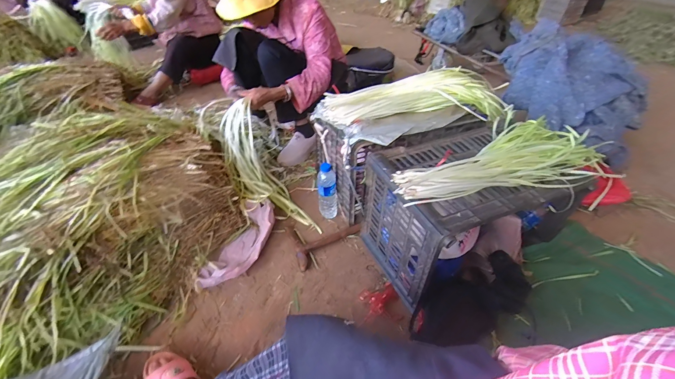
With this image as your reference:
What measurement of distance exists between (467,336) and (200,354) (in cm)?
65.0

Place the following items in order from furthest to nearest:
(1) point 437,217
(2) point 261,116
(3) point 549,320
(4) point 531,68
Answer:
(2) point 261,116
(4) point 531,68
(3) point 549,320
(1) point 437,217

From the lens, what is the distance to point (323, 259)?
864mm

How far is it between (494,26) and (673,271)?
115.6cm

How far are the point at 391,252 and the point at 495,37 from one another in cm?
123.8

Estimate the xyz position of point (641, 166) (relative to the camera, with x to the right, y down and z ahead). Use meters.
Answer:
(1.088, -0.084, 1.057)

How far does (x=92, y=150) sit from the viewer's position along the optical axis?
2.374 ft

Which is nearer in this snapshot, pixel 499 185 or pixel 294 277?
pixel 499 185

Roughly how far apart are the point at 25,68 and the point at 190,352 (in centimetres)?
132.8

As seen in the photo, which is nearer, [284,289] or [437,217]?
[437,217]

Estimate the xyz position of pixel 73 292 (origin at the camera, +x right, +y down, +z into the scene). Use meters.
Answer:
(-0.564, 0.220, 0.630)

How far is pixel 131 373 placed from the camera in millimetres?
646

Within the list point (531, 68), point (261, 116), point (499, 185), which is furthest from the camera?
point (261, 116)

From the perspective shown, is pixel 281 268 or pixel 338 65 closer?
pixel 281 268

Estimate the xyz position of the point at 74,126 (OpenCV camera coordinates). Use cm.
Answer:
(-65.8, -15.9, 73.9)

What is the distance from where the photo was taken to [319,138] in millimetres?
969

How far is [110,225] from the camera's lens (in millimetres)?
670

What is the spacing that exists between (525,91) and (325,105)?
29.69 inches

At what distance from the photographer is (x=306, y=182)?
1.110 metres

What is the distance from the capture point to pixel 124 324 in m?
0.685

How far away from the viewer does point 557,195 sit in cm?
66.4

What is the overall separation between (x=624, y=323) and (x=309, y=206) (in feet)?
2.871

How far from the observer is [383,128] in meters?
0.778
